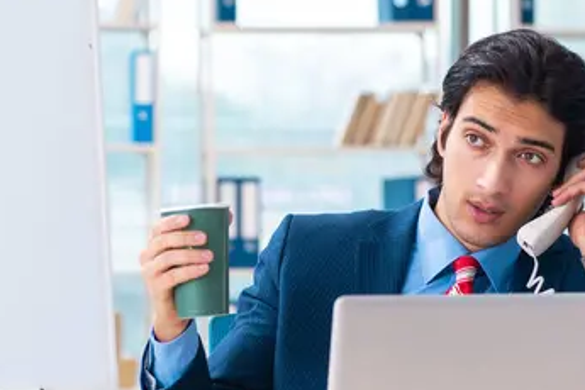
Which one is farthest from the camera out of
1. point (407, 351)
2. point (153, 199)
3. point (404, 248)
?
point (153, 199)

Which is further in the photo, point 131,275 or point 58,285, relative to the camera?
point 131,275

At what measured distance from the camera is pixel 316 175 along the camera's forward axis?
5.36 meters

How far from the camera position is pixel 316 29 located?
507 cm

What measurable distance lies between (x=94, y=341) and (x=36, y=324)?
0.27ft

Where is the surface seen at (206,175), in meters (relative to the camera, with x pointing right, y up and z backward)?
(-0.28, 0.06, -4.96)

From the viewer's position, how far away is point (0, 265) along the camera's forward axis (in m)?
2.10

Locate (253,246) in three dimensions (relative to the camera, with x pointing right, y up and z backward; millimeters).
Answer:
(-124, -164, -4934)

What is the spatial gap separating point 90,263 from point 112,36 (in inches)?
125

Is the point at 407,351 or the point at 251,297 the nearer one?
the point at 407,351

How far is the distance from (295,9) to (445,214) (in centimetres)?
304

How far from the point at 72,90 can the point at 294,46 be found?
3.24m

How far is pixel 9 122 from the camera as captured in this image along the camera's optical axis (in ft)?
6.99

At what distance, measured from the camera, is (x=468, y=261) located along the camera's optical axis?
2.27 metres

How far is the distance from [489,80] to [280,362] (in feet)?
1.68

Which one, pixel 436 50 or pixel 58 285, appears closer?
pixel 58 285

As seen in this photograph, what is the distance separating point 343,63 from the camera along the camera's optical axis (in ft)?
17.6

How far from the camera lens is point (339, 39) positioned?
5.36 meters

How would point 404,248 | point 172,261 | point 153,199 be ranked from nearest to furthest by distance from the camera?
point 172,261, point 404,248, point 153,199

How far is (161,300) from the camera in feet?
6.43

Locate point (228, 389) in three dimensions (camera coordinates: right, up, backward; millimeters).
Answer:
(-94, -285, -2275)

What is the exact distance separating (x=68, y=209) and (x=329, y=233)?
1.37ft

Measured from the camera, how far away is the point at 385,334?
60.9 inches
